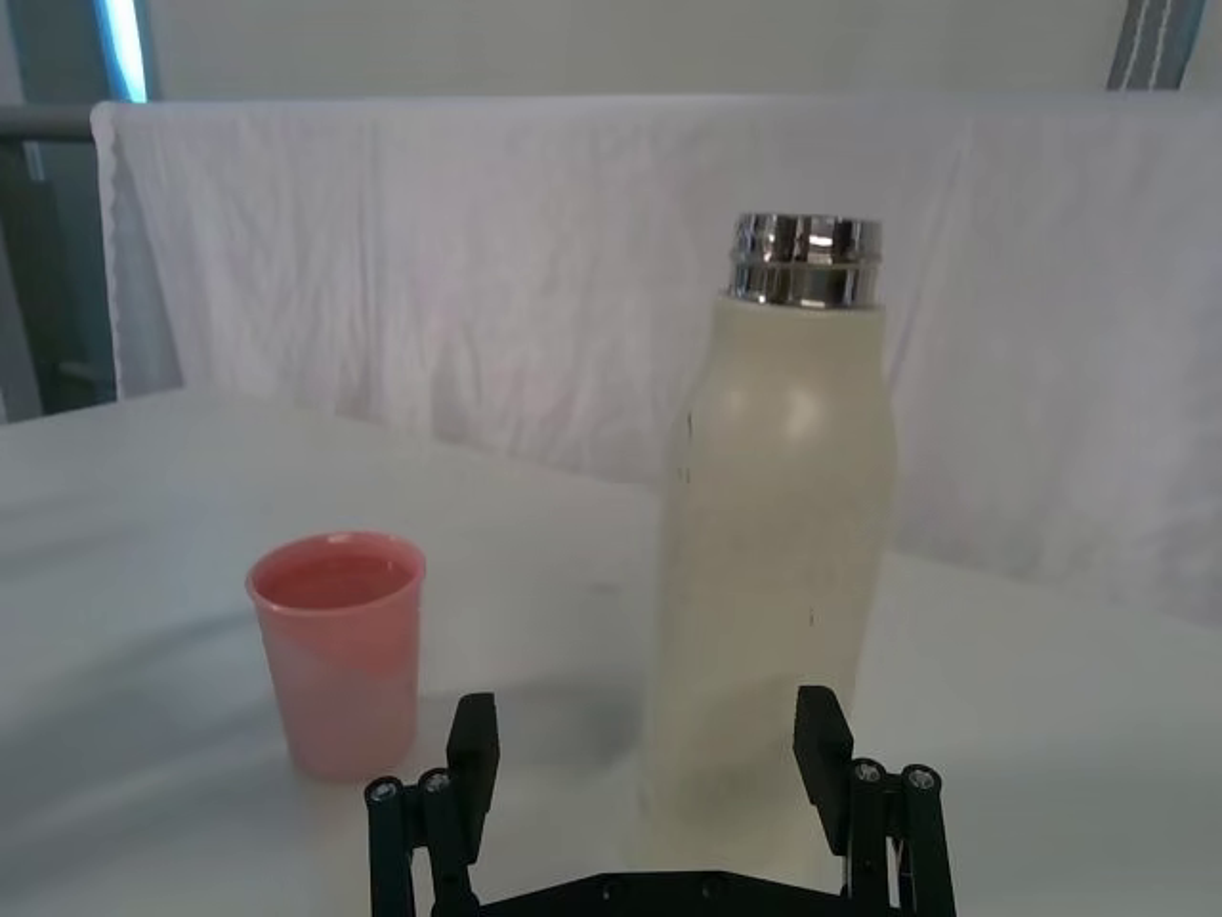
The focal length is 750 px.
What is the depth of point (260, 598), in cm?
27.3
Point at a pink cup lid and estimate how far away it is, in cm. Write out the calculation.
Pixel: (340, 648)
Edges: (272, 674), (418, 638)
Size in pixels = √((418 − 272)² + (674 − 638)²) = 150 px
Physical size ≈ 5.6 cm
Depth = focal length × physical size / size in pixels = 750 × 5.6 / 150 = 28.0 cm
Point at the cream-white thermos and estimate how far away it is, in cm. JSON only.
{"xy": [772, 554], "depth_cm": 20.0}
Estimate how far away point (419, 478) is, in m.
0.63
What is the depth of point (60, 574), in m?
0.45
